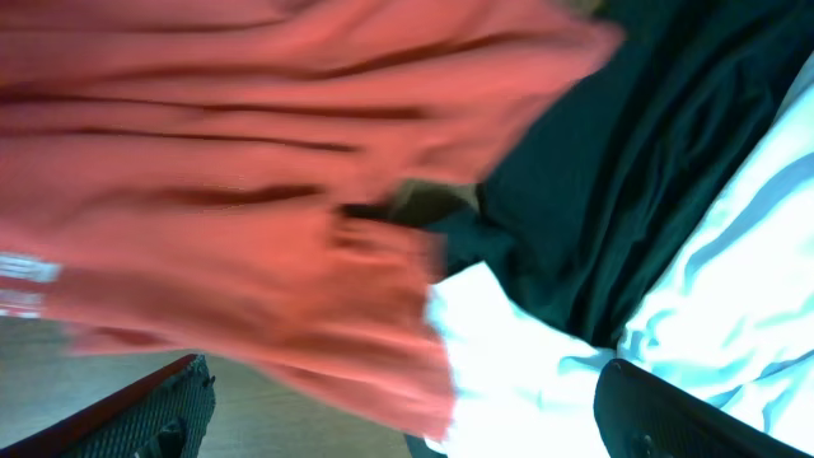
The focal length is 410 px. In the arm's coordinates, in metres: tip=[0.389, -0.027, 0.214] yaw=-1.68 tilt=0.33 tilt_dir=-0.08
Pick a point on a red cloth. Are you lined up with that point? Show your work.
Red cloth: pixel (210, 118)
Going straight down, the gripper lands at: (407, 244)
Offset right in the picture ≈ -0.149 m
Offset up in the picture ≈ 0.094 m
Picture right, in the arm's axes = (cos(yaw), sin(yaw)) = (cos(-1.68), sin(-1.68)) = (-0.109, -0.994)
Picture up, in the arm's axes = (-sin(yaw), cos(yaw)) = (0.994, -0.109)
Move = offset right × picture right + offset up × picture up = -0.149 × (-0.109, -0.994) + 0.094 × (0.994, -0.109) = (0.110, 0.138) m
Target = tip + move = (0.389, -0.027) + (0.110, 0.138) = (0.499, 0.111) m
Distance to move = √(0.110² + 0.138²) = 0.176 m
Lined up (within 0.02 m)? 0.176 ≥ 0.02, so no
